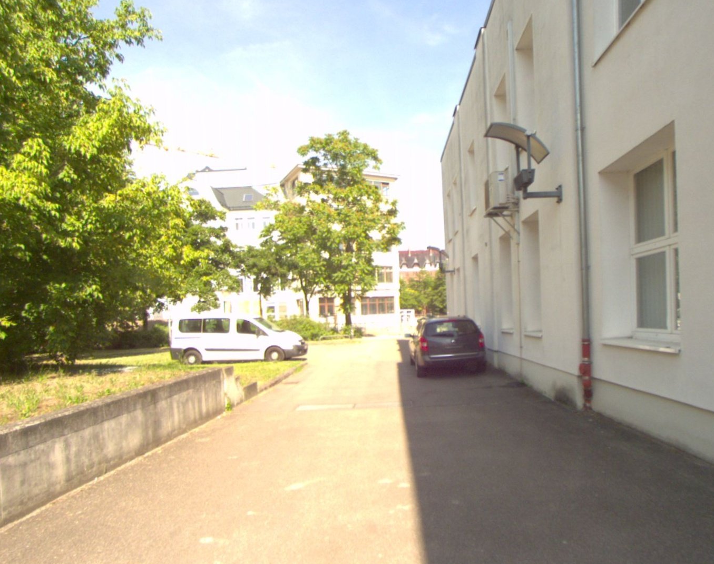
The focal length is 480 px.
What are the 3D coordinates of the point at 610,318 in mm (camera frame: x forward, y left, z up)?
(6193, -3413, -496)

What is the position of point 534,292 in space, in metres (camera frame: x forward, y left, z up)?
(9.47, -3.61, -0.23)

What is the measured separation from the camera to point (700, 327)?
4176 millimetres

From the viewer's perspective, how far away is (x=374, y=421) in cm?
763

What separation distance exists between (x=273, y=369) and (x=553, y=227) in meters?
9.63

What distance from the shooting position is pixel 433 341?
1104cm

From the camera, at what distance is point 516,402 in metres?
8.44

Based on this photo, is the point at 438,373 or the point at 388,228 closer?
the point at 438,373

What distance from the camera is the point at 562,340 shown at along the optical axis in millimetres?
7350

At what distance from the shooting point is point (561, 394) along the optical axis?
737cm

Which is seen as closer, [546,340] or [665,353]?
[665,353]

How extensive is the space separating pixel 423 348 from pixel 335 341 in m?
17.9

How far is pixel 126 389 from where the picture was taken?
6719mm

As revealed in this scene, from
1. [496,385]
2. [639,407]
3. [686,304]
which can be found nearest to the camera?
[686,304]

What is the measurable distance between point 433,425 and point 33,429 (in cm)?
495

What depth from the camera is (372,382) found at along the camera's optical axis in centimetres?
1238

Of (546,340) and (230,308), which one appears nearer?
(546,340)

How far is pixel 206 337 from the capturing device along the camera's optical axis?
57.0 ft

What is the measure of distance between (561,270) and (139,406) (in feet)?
20.3

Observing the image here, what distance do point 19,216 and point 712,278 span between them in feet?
26.1

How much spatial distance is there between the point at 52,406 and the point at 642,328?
7434 mm

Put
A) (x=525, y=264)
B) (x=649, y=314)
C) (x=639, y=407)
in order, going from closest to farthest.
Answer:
(x=639, y=407), (x=649, y=314), (x=525, y=264)

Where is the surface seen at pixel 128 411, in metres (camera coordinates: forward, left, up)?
(5.46, 2.54, -1.47)
